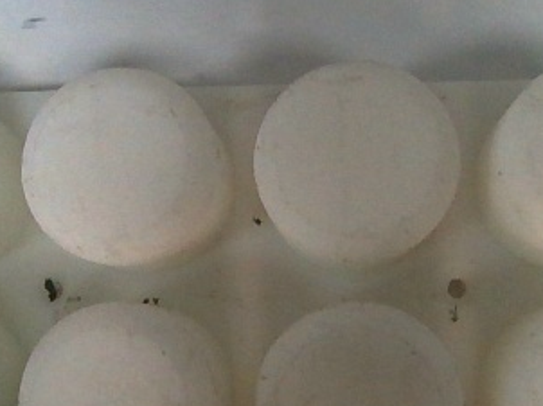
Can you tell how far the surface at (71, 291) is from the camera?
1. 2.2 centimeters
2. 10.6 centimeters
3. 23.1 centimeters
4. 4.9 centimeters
2
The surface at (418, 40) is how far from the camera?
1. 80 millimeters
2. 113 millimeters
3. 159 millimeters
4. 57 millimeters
2
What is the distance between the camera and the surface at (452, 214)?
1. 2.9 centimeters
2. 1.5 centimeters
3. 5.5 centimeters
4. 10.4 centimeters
4
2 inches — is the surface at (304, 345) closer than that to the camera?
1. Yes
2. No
2
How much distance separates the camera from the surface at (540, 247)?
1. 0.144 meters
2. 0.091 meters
2
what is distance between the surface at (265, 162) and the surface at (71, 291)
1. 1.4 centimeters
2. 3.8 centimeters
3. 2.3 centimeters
2
